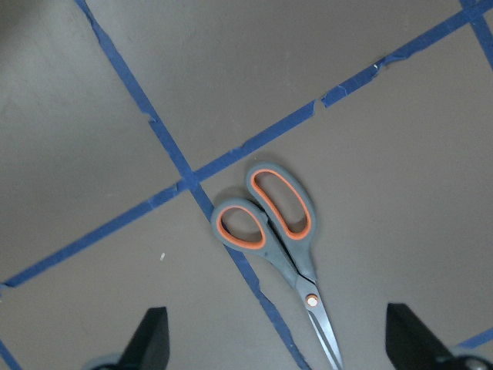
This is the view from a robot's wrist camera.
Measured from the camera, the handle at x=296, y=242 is 28 centimeters away.
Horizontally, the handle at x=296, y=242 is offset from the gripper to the right.
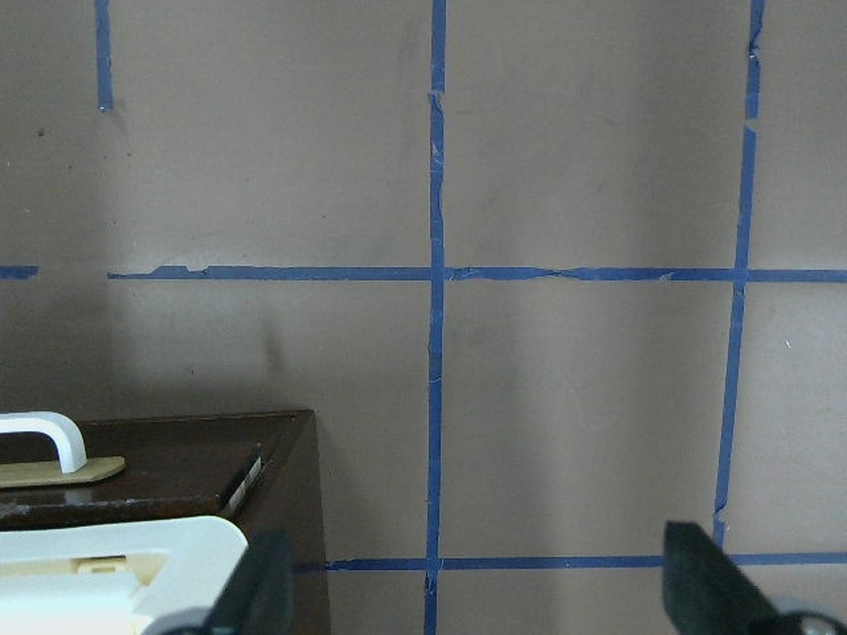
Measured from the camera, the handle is 36 centimeters away.
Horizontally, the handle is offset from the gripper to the left.
